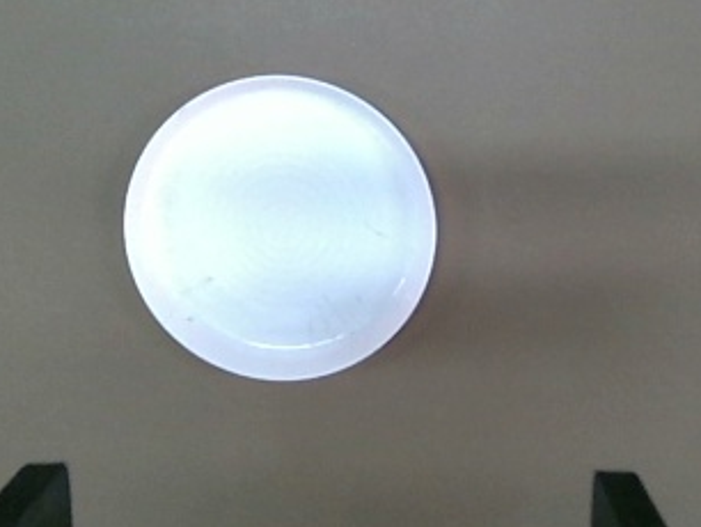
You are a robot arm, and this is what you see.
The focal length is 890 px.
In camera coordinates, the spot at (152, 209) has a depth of 54 cm.
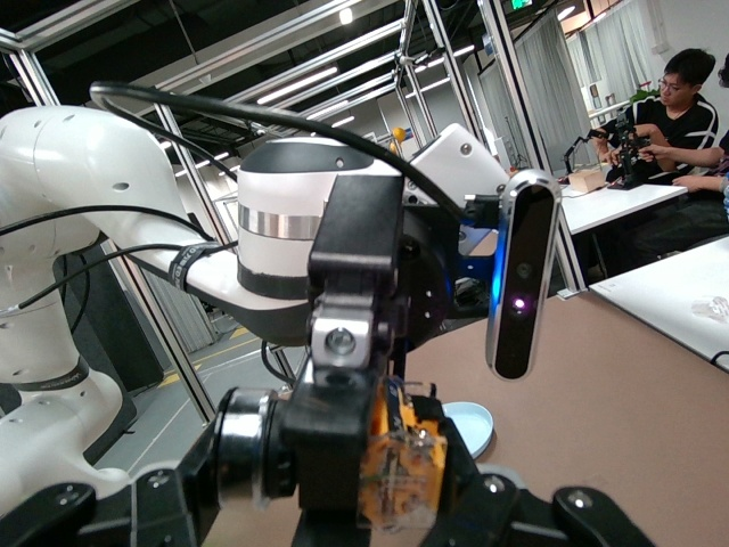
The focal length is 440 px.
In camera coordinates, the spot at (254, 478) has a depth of 12 cm.
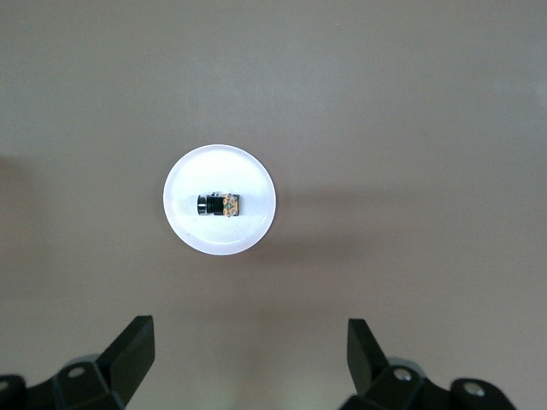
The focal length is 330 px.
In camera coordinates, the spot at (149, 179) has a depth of 56 cm.
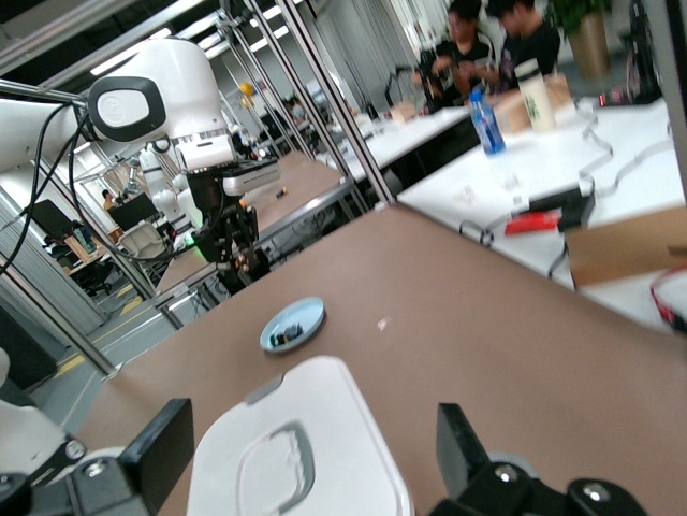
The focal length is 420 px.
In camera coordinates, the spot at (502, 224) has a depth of 98 cm.
